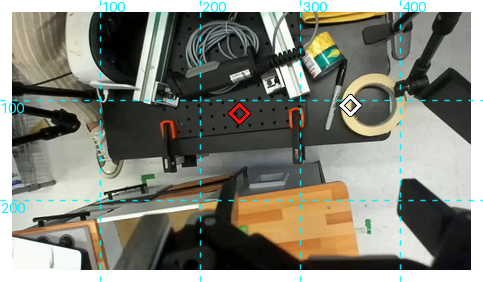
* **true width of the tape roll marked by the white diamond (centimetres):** 11
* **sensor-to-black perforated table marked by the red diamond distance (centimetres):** 59
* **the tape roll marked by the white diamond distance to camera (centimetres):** 54
